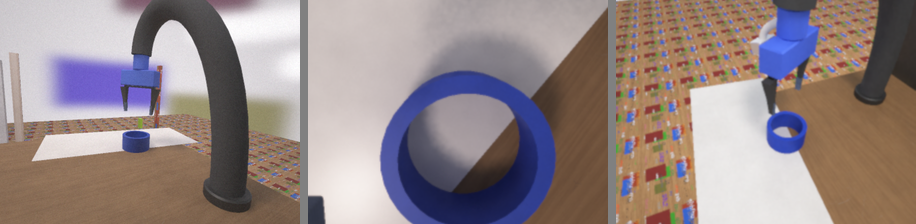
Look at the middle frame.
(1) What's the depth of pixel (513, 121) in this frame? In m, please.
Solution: 0.228m
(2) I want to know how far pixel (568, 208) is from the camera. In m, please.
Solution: 0.240m
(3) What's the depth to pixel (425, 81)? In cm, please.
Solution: 22.2cm
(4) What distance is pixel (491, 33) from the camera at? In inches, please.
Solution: 8.6in
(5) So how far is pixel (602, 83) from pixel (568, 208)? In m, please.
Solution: 0.089m
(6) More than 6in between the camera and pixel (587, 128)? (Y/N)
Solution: Y
